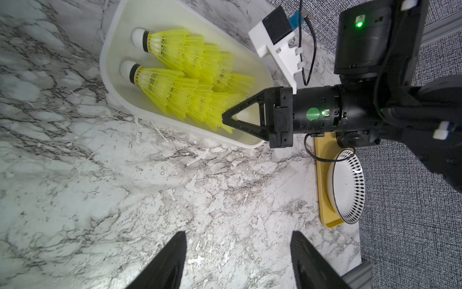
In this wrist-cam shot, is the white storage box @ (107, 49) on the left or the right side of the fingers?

left

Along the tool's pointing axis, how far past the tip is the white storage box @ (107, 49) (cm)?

14.2

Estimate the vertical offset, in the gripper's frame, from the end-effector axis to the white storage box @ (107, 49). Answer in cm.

9.8 up

